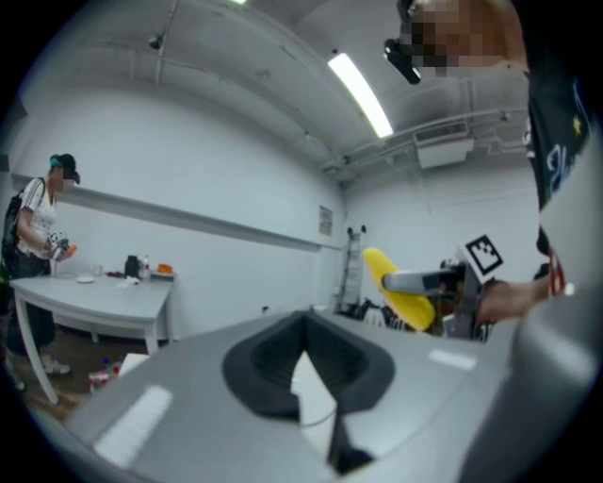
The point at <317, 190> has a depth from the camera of 266 centimeters.
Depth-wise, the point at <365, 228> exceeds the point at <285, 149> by 64 centimeters.
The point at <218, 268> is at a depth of 150 centimeters.
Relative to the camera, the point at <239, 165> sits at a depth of 162 centimeters.
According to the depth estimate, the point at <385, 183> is 269 centimeters from the camera.
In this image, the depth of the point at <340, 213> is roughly 321 centimeters.
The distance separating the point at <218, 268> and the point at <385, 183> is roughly 339 centimeters.
